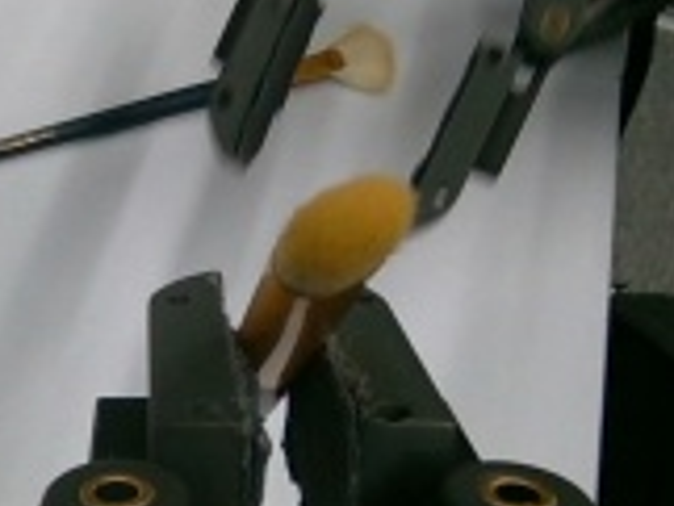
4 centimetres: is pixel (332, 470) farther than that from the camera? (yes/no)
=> yes
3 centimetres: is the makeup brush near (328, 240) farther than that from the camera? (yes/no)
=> yes
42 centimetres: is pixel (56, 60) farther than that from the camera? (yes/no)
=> no
